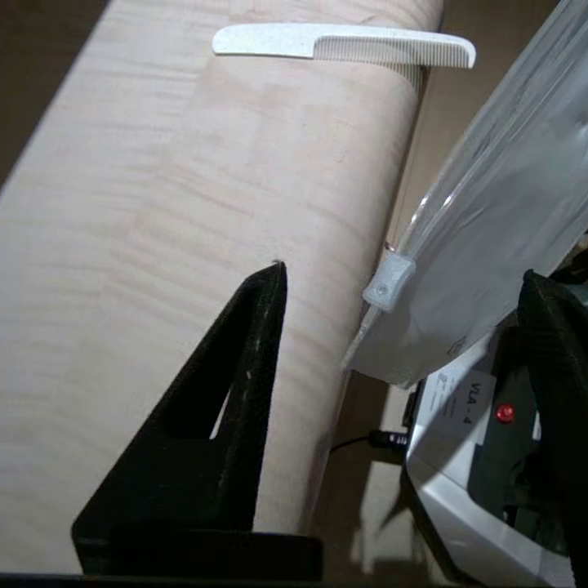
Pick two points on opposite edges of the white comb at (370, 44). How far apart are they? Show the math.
True size ≈ 16.7 cm
Opposite edges: (214, 35), (474, 50)
Size in pixels = sqrt((474 - 214)^2 + (50 - 35)^2) = 260 px
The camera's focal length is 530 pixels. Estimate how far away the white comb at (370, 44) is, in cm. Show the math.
Depth = focal length * true size / size in pixels = 530 * 16.7 / 260 = 34.0 cm
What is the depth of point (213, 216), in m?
0.296
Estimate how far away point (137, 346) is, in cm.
27.0
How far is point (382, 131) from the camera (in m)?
0.328
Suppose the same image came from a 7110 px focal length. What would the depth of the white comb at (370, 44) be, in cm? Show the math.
Depth = focal length * true size / size in pixels = 7110 * 16.7 / 260 = 456.7 cm
